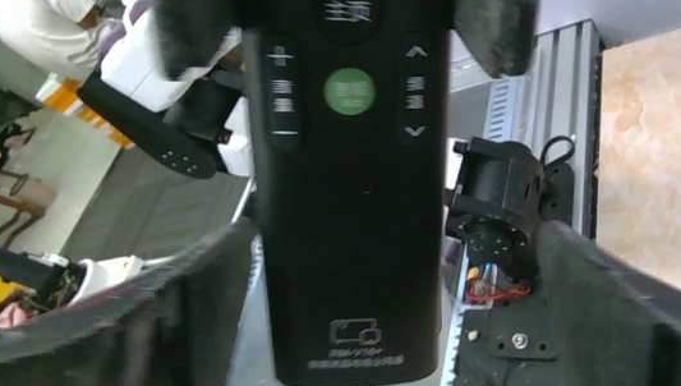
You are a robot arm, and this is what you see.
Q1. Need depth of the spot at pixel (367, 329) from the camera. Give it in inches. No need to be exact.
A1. 5 in

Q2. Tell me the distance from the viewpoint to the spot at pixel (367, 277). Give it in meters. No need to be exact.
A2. 0.12 m

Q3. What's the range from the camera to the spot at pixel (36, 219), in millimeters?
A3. 4336 mm

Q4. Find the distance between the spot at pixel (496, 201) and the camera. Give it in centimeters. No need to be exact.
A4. 42 cm

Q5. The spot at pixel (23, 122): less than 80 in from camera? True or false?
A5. False

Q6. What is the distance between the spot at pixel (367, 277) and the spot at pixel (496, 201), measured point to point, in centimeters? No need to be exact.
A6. 32 cm

